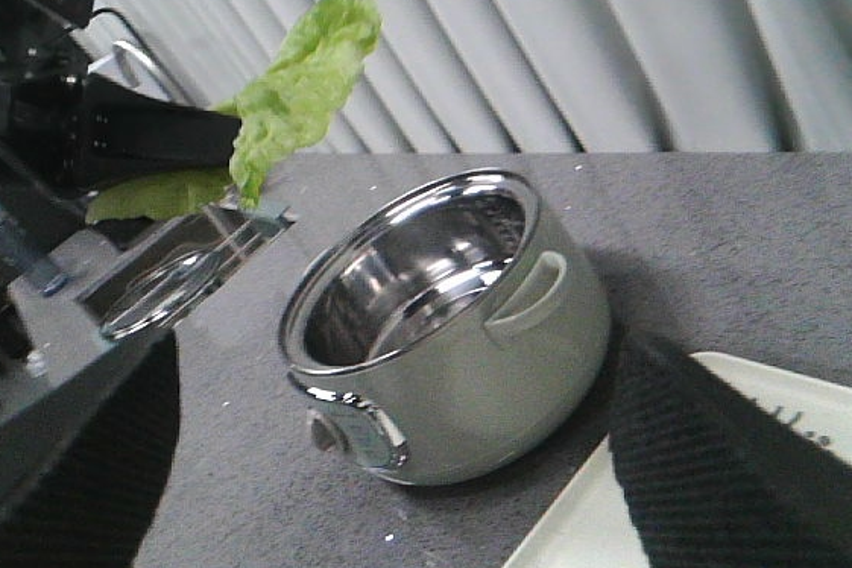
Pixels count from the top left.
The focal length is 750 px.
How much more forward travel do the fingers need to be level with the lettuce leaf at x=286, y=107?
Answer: 260 mm
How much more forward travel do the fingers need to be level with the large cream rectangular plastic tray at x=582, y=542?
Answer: 249 mm
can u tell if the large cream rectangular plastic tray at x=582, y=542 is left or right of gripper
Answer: right
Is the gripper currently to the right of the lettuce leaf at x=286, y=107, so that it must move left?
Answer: yes
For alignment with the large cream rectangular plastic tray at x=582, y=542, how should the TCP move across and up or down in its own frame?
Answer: right 112 mm, down 288 mm
